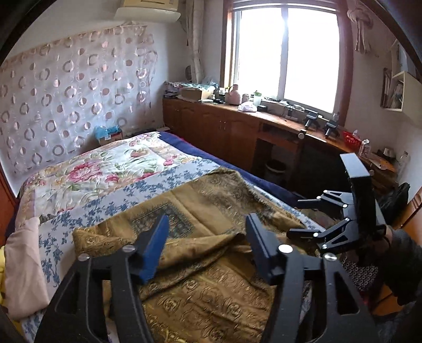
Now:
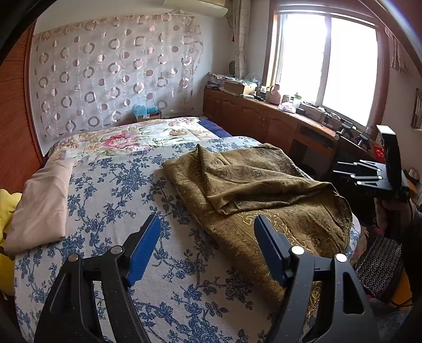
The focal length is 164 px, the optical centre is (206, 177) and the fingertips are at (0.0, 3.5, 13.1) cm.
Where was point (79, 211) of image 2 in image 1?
[54, 277]
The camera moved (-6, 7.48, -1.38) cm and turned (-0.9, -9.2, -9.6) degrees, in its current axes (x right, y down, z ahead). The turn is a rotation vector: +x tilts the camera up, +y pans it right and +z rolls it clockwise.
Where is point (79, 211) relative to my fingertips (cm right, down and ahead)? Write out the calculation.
In image 1: (54, 277)
Lens distortion: too large to triangulate
Depth by eye ≈ 20.9 cm
Right of the camera ≈ -21.5 cm
Down from the camera ≈ 5.8 cm
From the fingertips = (right, down, depth) - fingertips = (-21.5, 5.8, 20.9) - (0.0, 3.5, 13.1) = (-21.5, 2.3, 7.8) cm
Between the fingers? no
